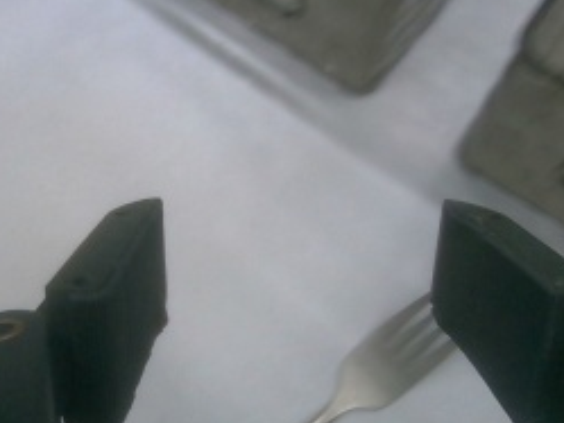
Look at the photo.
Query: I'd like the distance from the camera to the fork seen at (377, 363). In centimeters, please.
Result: ~19.2 cm
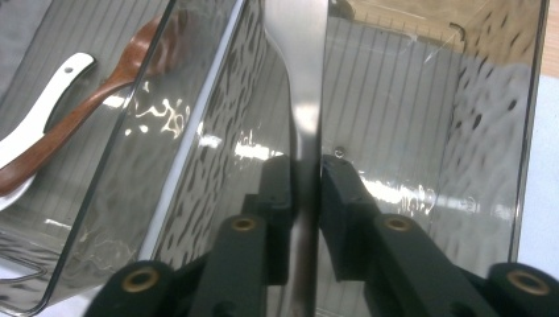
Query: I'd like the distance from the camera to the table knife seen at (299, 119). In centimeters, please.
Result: ~8.4 cm
